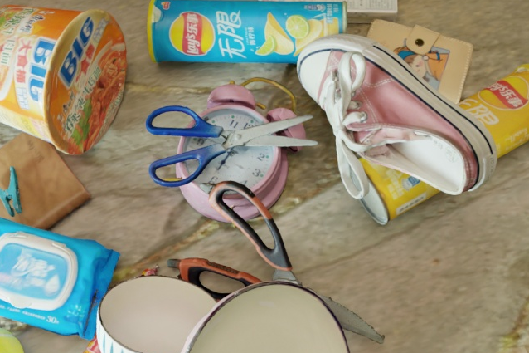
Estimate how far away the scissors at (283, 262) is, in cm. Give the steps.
Edges: (171, 266), (382, 335)
Real size across the view ≈ 20.9 cm
Size in pixels = sqrt((382 - 171)^2 + (335 - 266)^2) = 222 px
Focal length ≈ 760 px
Depth = focal length * real size / size in pixels = 760 * 20.9 / 222 = 71.5 cm
